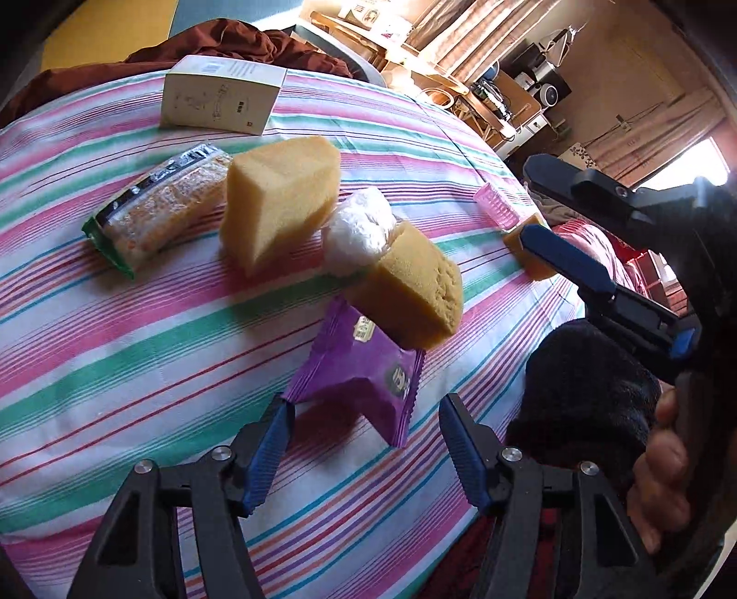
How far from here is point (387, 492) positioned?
0.133 meters

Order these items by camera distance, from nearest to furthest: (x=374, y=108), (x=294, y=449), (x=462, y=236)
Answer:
(x=294, y=449), (x=462, y=236), (x=374, y=108)

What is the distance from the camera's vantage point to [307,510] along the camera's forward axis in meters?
0.111

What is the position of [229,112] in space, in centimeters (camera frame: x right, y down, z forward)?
(-11.1, -16.9, 16.2)

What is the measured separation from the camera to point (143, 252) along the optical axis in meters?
0.105

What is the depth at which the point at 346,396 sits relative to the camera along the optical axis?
11.7 centimetres

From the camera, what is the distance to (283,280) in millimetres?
154

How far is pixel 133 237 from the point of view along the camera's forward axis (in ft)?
0.333

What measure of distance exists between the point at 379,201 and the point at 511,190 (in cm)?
45.0

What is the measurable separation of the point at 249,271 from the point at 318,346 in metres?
0.057

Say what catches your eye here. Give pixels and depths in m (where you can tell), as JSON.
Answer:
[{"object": "yellow sponge block", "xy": [407, 288], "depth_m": 0.146}, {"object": "striped tablecloth", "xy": [115, 360]}, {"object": "white plastic wad", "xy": [359, 231], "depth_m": 0.142}, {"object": "bigger sponge wedge", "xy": [276, 198], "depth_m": 0.111}]

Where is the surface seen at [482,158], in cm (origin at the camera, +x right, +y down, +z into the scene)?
(23.1, -32.2, 46.1)

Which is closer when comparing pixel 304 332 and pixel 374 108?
pixel 304 332

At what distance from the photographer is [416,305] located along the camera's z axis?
14.9 centimetres

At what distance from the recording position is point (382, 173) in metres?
0.252

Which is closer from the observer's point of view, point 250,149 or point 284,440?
point 284,440

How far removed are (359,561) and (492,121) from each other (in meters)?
1.885

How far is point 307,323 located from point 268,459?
0.083m
